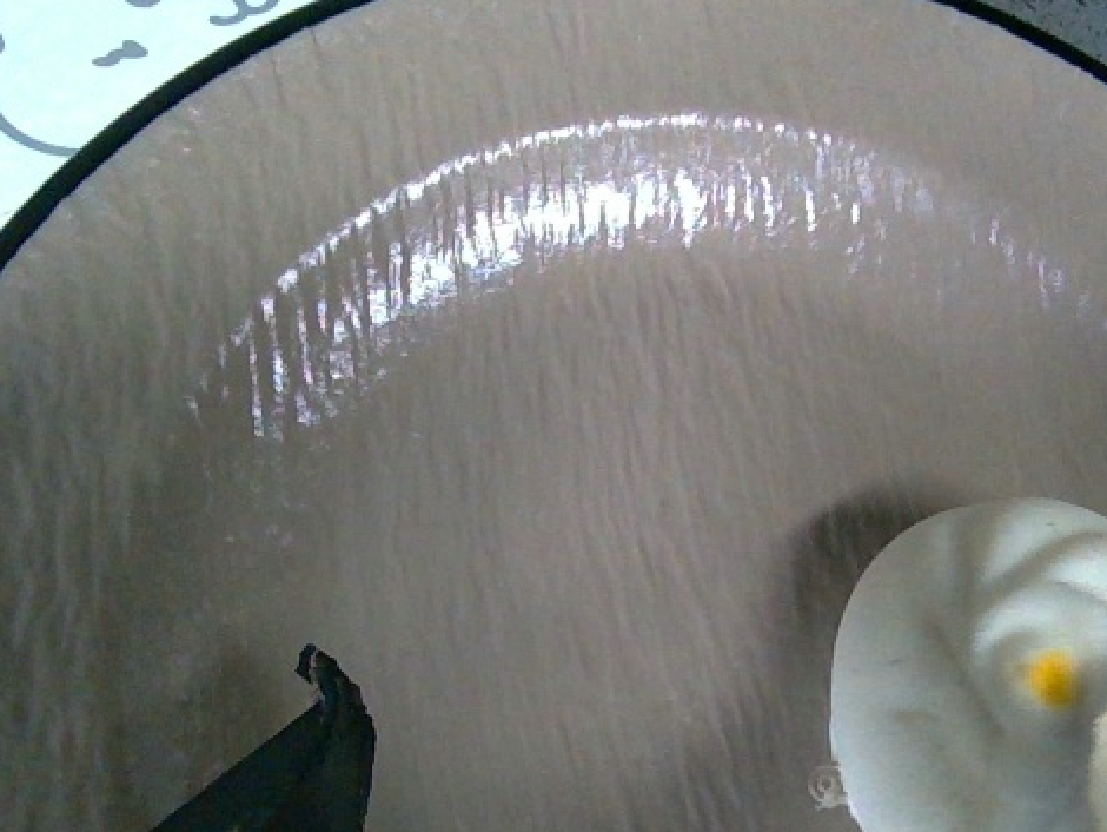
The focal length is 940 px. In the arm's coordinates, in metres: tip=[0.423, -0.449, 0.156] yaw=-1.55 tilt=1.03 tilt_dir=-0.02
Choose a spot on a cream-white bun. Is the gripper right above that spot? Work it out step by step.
Cream-white bun: pixel (1011, 642)
Spot straight below the gripper: (711, 797)
Offset right in the picture ~ 0.034 m
Offset up in the picture ~ 0.013 m
Picture right, in the arm's axes = (cos(yaw), sin(yaw)) = (cos(-1.55), sin(-1.55)) = (0.021, -1.000)
Picture up, in the arm's axes = (-sin(yaw), cos(yaw)) = (1.000, 0.021)
Move = offset right * picture right + offset up * picture up = 0.034 * (0.021, -1.000) + 0.013 * (1.000, 0.021) = (0.014, -0.034) m
New position = tip + move = (0.423, -0.449) + (0.014, -0.034) = (0.437, -0.483) m
Length of the move = sqrt(0.014**2 + (-0.034)**2) = 0.037 m
Lined up (within 0.02 m)? 0.037 >= 0.02, so no
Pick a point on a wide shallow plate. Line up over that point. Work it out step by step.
Wide shallow plate: pixel (514, 342)
Spot straight below the gripper: (711, 797)
Offset right in the picture ~ -0.034 m
Offset up in the picture ~ 0.067 m
Picture right, in the arm's axes = (cos(yaw), sin(yaw)) = (cos(-1.55), sin(-1.55)) = (0.021, -1.000)
Picture up, in the arm's axes = (-sin(yaw), cos(yaw)) = (1.000, 0.021)
Move = offset right * picture right + offset up * picture up = -0.034 * (0.021, -1.000) + 0.067 * (1.000, 0.021) = (0.066, 0.035) m
New position = tip + move = (0.423, -0.449) + (0.066, 0.035) = (0.489, -0.414) m
Length of the move = sqrt(0.066**2 + 0.035**2) = 0.075 m
Lined up to begin with (within 0.02 m)? 0.075 >= 0.02, so no
